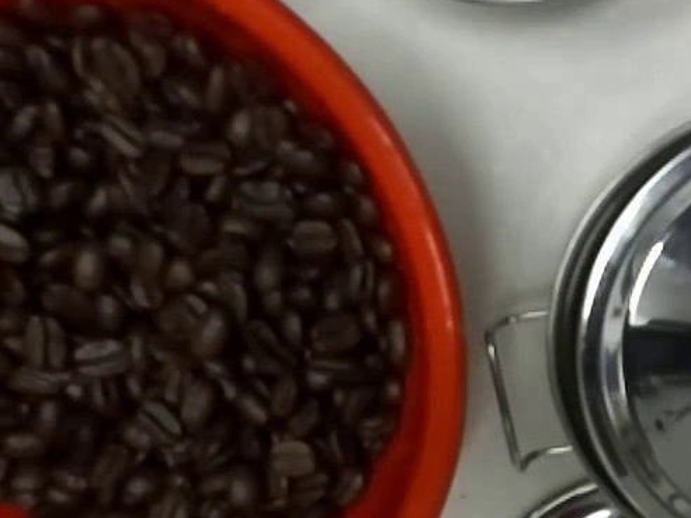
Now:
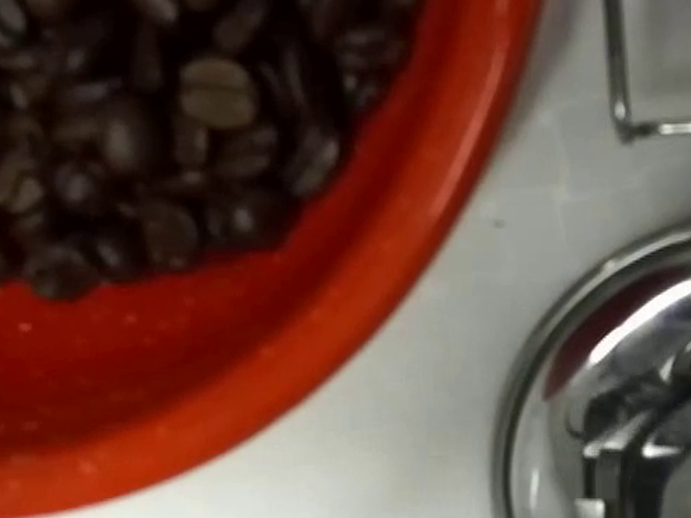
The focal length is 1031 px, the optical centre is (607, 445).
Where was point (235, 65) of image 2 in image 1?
[302, 443]
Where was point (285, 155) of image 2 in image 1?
[332, 485]
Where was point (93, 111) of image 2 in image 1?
[221, 473]
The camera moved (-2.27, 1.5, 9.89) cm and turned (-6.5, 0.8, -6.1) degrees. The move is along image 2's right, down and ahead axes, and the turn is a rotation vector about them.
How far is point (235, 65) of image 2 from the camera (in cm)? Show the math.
Match in image 1: (302, 443)
Lens distortion: small
Corrected for the turn = (302, 443) rotated by (6.5, -0.8, 6.1) degrees = (292, 292)
Parallax in y = 292 - 65 = 227 px
Pixels from centre = 292 - 445 = -153 px
Depth = (focal length * move down - pixels from centre * move ahead) / parallax = (1031 * 1.5 - (-153) * 9.89) / 227 = (1546.5 - (-1513.17)) / 227 = 3059.67 / 227 = 13.5 cm
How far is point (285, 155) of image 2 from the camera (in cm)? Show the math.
Match in image 1: (332, 485)
Lens distortion: small
Corrected for the turn = (332, 485) rotated by (6.5, -0.8, 6.1) degrees = (319, 338)
Parallax in y = 338 - 155 = 183 px
Pixels from centre = 338 - 445 = -107 px
Depth = (focal length * move down - pixels from centre * move ahead) / parallax = (1031 * 1.5 - (-107) * 9.89) / 183 = (1546.5 - (-1058.23)) / 183 = 2604.73 / 183 = 14.2 cm
